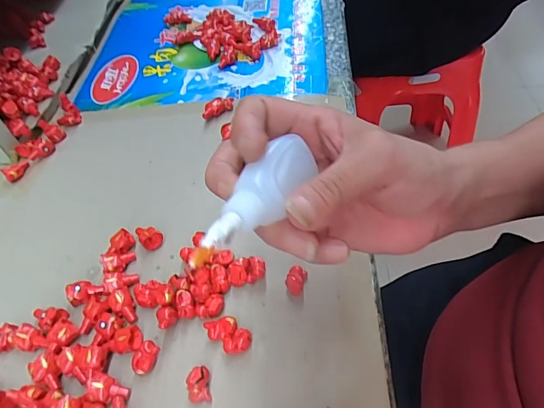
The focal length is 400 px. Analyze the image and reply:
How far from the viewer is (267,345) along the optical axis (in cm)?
26.4

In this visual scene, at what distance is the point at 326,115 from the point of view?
0.209 meters

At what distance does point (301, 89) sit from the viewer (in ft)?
1.410

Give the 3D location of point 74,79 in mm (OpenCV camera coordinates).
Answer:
(-243, -152, 490)

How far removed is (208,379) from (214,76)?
0.334m

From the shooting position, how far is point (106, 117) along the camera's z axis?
1.431 feet

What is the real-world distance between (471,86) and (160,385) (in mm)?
956

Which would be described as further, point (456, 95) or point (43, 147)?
point (456, 95)

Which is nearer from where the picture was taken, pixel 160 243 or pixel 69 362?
pixel 69 362

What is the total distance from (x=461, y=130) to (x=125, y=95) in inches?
35.83

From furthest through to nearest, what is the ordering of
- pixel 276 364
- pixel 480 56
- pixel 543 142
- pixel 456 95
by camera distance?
pixel 456 95 > pixel 480 56 > pixel 543 142 > pixel 276 364

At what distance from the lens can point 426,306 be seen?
364 millimetres

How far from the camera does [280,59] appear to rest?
0.468m

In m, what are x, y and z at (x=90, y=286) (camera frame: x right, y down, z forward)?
(-0.135, 0.062, 0.297)

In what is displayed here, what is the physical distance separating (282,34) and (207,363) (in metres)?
0.395

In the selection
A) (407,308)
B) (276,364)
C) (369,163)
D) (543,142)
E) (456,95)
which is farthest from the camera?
(456,95)

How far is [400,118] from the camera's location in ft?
4.481

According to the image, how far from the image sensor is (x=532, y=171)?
26.4 centimetres

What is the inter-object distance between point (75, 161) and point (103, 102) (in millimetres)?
99

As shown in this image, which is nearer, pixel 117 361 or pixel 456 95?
pixel 117 361

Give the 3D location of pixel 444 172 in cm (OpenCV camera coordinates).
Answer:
(8.9, -1.6, 20.5)

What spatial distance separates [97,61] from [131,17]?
0.108m

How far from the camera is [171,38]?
527 millimetres
